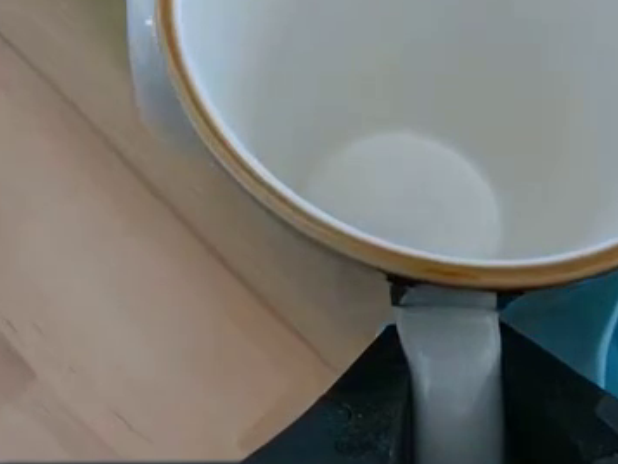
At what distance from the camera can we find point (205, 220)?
1.190 feet

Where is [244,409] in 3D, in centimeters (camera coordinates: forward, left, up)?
(34.2, 3.7, -10.6)

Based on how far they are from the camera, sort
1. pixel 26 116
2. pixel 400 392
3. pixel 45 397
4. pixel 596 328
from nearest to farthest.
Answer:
pixel 400 392 < pixel 596 328 < pixel 45 397 < pixel 26 116

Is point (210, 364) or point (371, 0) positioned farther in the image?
point (210, 364)

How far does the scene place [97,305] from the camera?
34.4 cm

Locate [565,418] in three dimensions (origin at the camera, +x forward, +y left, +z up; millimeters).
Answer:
(64, -31, -23)

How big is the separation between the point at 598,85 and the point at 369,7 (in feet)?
0.18

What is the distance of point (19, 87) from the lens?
0.36 meters

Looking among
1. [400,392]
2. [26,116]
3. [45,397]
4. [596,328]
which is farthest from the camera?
[26,116]

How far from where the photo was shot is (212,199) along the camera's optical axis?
366 millimetres

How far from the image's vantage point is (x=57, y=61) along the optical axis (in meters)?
0.37

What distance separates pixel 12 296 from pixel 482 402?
0.32m

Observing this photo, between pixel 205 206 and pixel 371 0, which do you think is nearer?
pixel 371 0

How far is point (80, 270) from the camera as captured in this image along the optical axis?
347mm

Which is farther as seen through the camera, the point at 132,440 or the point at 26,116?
the point at 26,116

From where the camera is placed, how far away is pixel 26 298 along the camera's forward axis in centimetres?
34.0

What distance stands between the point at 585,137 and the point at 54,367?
31.1 cm

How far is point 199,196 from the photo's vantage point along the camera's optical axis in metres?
0.36

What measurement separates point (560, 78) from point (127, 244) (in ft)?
0.94

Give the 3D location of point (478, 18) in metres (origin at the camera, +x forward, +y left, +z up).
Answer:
(0.128, -0.040, 0.050)

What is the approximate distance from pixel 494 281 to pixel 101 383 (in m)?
0.30

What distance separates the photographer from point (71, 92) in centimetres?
36.8

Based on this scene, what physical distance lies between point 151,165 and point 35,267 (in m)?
0.09
